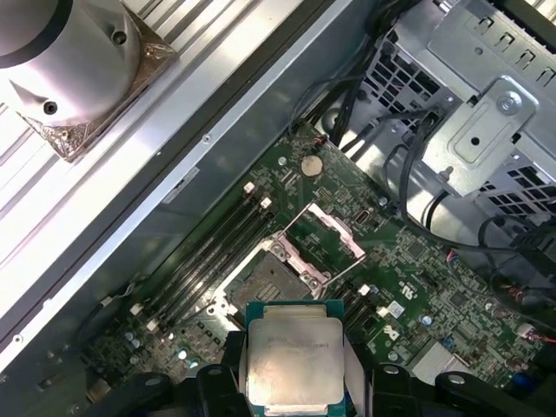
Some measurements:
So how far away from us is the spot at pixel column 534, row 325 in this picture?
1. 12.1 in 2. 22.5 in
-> 1
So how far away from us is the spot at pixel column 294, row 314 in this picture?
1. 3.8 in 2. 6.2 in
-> 2
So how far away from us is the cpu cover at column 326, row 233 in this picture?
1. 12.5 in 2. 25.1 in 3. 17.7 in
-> 1
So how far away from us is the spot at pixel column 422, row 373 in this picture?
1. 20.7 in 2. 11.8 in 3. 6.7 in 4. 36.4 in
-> 2
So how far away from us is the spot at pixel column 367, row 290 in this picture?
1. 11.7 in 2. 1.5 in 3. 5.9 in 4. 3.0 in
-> 1
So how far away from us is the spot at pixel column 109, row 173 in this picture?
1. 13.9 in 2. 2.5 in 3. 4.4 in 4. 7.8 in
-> 1
